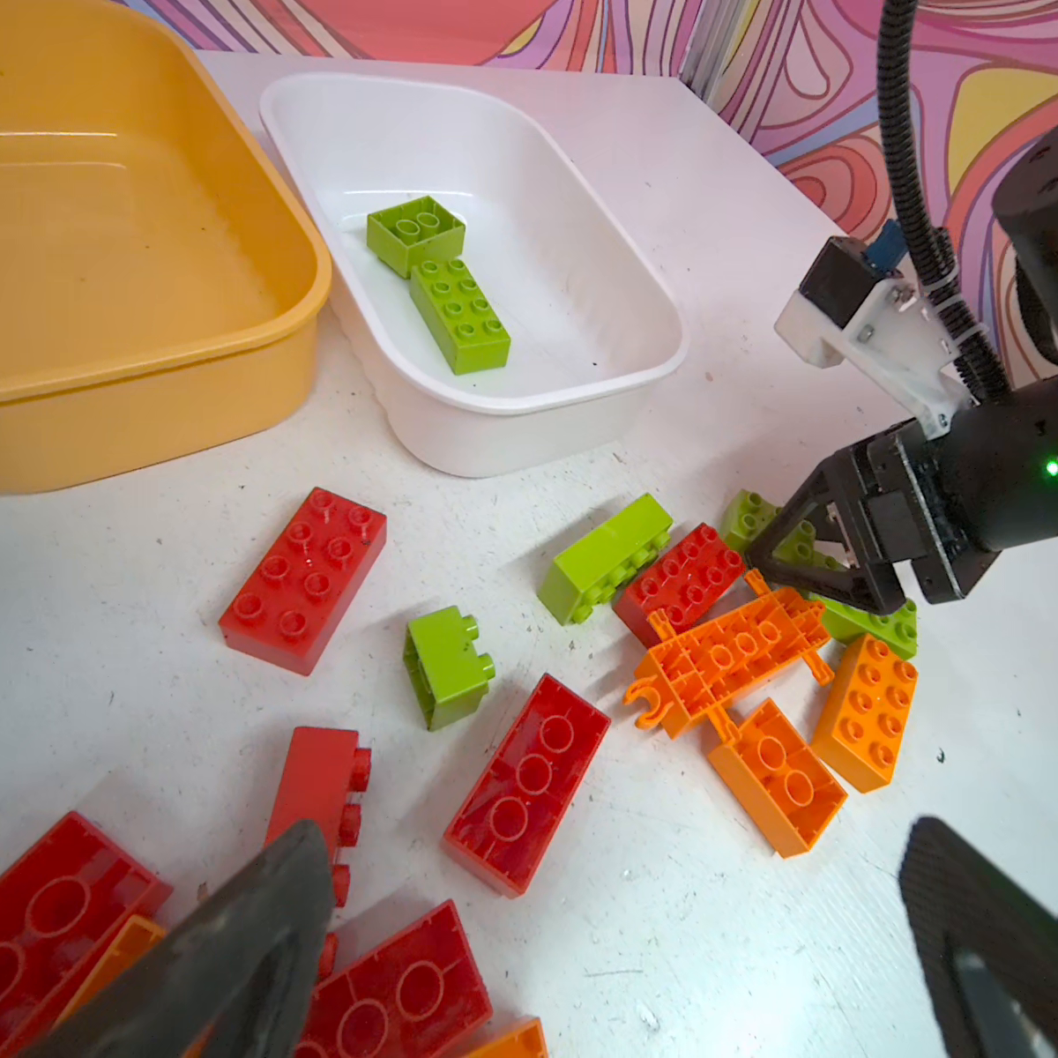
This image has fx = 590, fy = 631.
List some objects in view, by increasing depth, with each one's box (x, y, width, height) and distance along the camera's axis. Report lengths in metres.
1. red toy brick: [296, 901, 196, 157]; 0.171 m
2. red toy brick: [264, 726, 107, 181]; 0.183 m
3. red toy brick: [443, 674, 167, 223]; 0.203 m
4. green toy brick: [404, 607, 91, 124]; 0.210 m
5. red toy brick: [219, 488, 167, 187]; 0.211 m
6. orange toy brick: [709, 700, 138, 157]; 0.240 m
7. orange plastic toy piece: [624, 570, 209, 172]; 0.249 m
8. green toy brick: [539, 494, 134, 130]; 0.254 m
9. orange toy brick: [812, 636, 106, 157]; 0.268 m
10. red toy brick: [614, 525, 131, 123]; 0.289 m
11. green toy brick: [409, 260, 101, 115]; 0.317 m
12. green toy brick: [366, 196, 100, 83]; 0.344 m
13. white plastic bin: [260, 73, 426, 404]; 0.378 m

